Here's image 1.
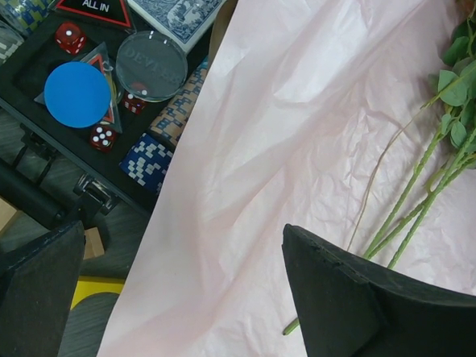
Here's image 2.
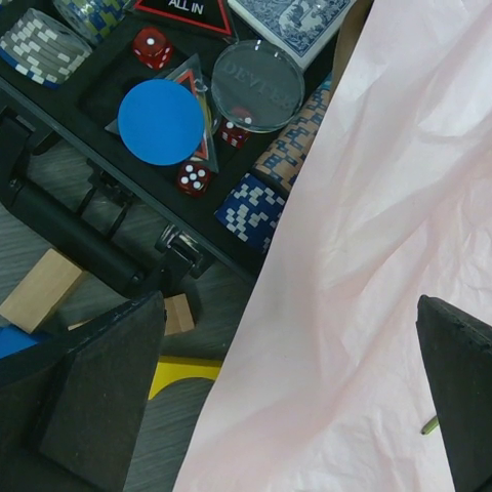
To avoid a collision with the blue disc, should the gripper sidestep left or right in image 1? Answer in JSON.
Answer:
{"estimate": "right"}
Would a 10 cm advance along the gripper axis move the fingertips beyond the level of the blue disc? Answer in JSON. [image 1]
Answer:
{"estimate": false}
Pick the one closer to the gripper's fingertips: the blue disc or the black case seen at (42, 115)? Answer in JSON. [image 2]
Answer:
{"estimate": "blue disc"}
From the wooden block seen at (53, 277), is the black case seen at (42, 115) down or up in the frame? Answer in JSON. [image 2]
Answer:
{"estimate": "up"}
